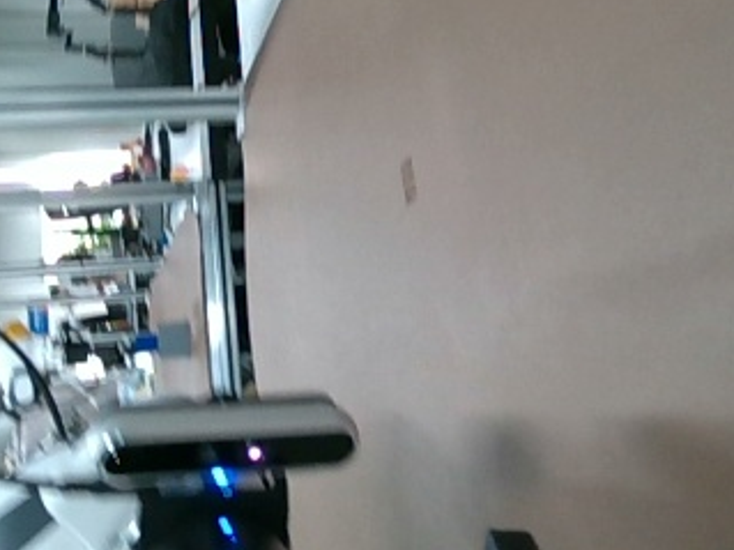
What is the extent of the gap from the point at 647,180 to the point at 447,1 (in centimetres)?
22.4

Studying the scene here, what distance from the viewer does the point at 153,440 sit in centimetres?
37.2

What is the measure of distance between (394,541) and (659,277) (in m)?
0.422

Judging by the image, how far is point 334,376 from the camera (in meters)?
0.854

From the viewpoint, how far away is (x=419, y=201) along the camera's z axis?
0.608 meters

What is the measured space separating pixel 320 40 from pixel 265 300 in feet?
1.476

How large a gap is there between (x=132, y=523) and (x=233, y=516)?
56mm

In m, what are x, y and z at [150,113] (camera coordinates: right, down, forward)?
(-0.310, -0.231, 1.245)

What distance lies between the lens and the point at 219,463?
0.383 m

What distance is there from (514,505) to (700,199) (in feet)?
0.763

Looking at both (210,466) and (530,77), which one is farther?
(530,77)

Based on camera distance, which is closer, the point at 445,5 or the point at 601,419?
the point at 601,419

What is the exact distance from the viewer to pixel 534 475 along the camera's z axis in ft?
1.559

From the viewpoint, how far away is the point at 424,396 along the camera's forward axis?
2.055ft

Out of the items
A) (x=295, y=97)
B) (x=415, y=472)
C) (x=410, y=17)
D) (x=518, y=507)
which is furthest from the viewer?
(x=295, y=97)

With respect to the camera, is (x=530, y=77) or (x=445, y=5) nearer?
(x=530, y=77)

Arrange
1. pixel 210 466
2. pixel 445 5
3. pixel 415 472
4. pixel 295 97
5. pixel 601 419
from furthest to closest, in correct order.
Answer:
pixel 295 97 → pixel 415 472 → pixel 445 5 → pixel 601 419 → pixel 210 466

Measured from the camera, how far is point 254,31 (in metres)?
1.146

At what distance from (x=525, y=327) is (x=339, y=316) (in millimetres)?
373

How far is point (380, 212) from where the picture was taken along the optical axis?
687 millimetres

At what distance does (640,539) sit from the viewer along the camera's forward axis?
38.8cm

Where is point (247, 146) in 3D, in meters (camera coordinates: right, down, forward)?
(-0.172, -0.184, 1.254)

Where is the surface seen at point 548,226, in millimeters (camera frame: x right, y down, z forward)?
(87, -24, 440)
